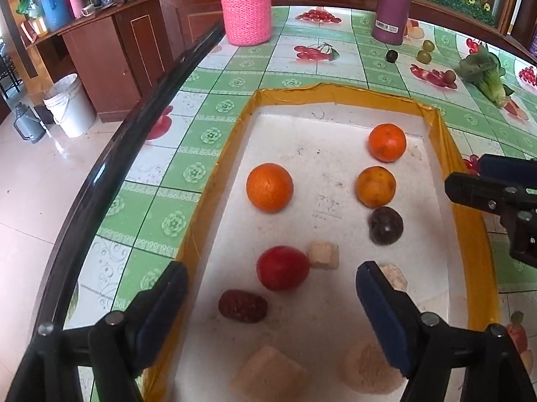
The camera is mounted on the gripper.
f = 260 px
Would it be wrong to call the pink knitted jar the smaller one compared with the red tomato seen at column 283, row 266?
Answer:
yes
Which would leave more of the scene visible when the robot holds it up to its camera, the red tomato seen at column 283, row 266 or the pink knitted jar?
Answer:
the red tomato
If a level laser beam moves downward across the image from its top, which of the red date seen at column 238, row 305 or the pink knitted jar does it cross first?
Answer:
the pink knitted jar
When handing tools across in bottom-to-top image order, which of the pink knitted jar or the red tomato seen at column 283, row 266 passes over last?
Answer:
the pink knitted jar
